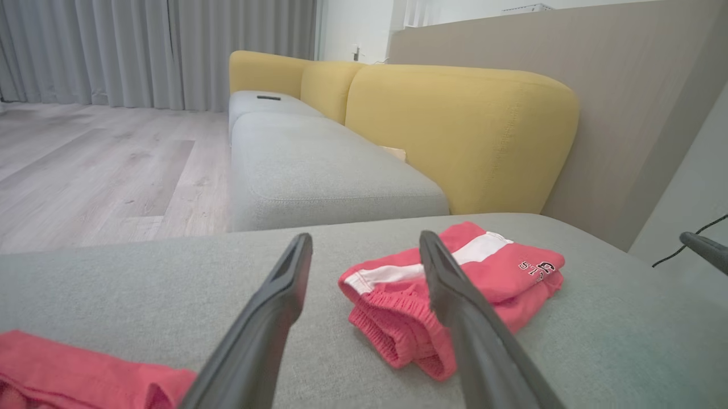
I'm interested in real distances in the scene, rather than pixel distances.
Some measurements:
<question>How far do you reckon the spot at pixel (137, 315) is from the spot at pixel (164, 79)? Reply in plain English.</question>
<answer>Straight-line distance, the spot at pixel (137, 315) to the spot at pixel (164, 79): 12 feet.</answer>
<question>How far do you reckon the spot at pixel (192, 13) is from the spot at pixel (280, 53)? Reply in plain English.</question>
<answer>Straight-line distance, the spot at pixel (192, 13) to the spot at pixel (280, 53): 3 feet.</answer>
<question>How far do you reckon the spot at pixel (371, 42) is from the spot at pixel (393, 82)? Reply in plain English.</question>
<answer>Straight-line distance, the spot at pixel (371, 42) to the spot at pixel (393, 82): 3 feet.</answer>
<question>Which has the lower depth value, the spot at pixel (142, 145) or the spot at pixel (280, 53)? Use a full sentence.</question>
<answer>Of the spot at pixel (142, 145) and the spot at pixel (280, 53), the camera is closer to the spot at pixel (142, 145).</answer>
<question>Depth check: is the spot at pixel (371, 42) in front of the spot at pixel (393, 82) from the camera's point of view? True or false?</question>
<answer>False.</answer>
